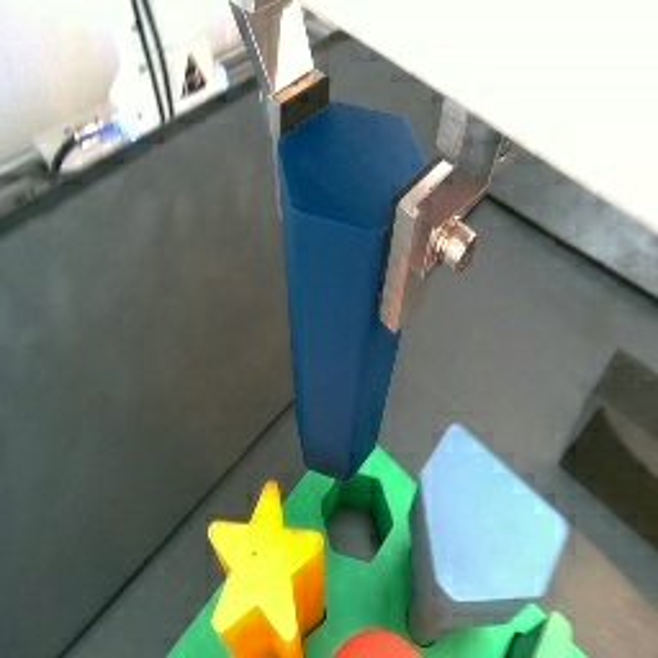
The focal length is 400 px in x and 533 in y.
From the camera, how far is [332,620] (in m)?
0.258

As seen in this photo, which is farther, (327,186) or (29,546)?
(29,546)

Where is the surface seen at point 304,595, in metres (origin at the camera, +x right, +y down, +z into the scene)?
(-0.009, 0.101, 0.205)

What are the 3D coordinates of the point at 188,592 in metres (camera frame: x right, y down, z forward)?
(-0.104, 0.153, 0.314)

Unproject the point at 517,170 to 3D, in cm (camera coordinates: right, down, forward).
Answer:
(28.8, -17.7, 58.5)

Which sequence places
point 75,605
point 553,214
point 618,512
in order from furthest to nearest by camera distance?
point 553,214 → point 618,512 → point 75,605

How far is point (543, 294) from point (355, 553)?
32.4cm

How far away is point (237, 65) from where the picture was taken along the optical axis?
2.690ft

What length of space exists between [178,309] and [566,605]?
1.163 ft

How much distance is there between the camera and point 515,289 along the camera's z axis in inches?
18.71

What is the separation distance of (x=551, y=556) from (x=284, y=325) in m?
0.263

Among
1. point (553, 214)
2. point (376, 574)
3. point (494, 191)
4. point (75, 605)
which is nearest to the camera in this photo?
point (376, 574)

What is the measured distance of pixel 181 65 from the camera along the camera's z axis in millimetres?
473

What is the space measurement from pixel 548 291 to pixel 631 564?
0.233 metres

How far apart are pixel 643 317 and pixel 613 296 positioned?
3.4 cm

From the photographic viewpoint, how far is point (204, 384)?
34.6 centimetres

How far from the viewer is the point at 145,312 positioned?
0.321m

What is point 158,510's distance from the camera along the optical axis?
324mm

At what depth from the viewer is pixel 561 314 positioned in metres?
0.455

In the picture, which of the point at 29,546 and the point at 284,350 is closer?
the point at 29,546

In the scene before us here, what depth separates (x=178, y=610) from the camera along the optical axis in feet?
1.007

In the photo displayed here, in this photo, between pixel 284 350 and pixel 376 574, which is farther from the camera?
pixel 284 350

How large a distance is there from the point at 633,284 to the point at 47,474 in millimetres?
601
